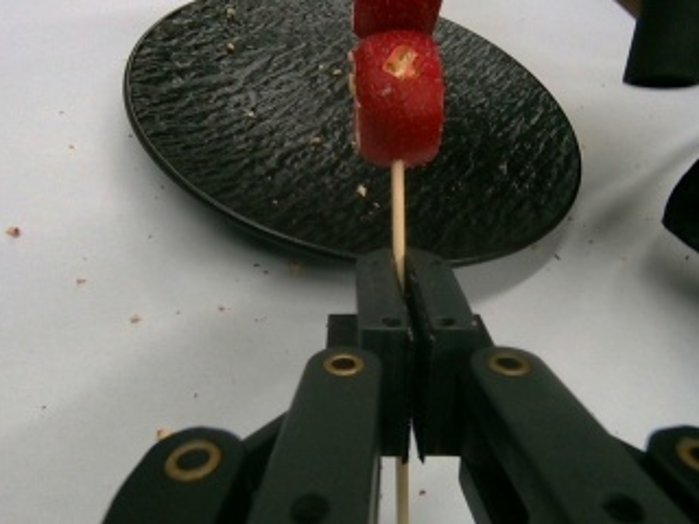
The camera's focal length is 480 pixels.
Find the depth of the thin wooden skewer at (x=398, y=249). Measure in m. Approx. 0.107 metres.
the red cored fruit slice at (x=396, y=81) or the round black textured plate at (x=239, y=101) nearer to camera The red cored fruit slice.
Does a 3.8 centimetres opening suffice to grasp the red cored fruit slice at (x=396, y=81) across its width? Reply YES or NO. YES.
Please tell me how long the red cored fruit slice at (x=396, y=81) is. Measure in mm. Approx. 25 millimetres.
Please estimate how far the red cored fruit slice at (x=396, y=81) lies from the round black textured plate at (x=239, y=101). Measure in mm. Approx. 140 millimetres.
